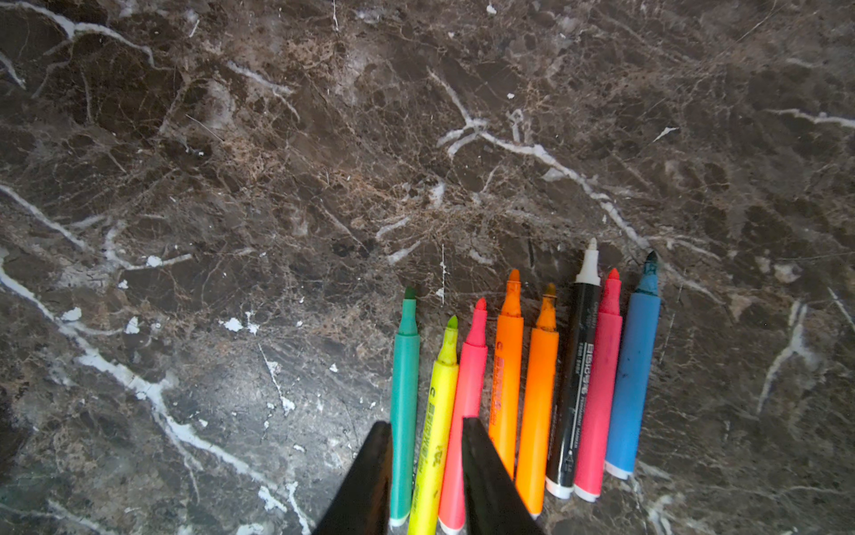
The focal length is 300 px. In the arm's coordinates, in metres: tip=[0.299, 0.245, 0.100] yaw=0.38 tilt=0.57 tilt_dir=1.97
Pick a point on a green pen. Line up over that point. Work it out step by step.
Green pen: pixel (404, 370)
Going straight down, the gripper lands at: (428, 373)
Gap right in the image ~ -0.014 m
Gap up in the image ~ 0.002 m
Image right, in the arm's axes = (cos(yaw), sin(yaw)) = (cos(0.38), sin(0.38)) = (0.929, 0.371)
Image up, in the arm's axes = (-sin(yaw), cos(yaw)) = (-0.371, 0.929)
Move = gap right * image right + gap up * image up = -0.014 * (0.929, 0.371) + 0.002 * (-0.371, 0.929) = (-0.014, -0.003) m
New position = tip + move = (0.299, 0.245) + (-0.014, -0.003) = (0.285, 0.242) m
Distance to move = sqrt((-0.014)**2 + (-0.003)**2) = 0.014 m
Lined up already (within 0.02 m)? 0.014 < 0.02, so yes
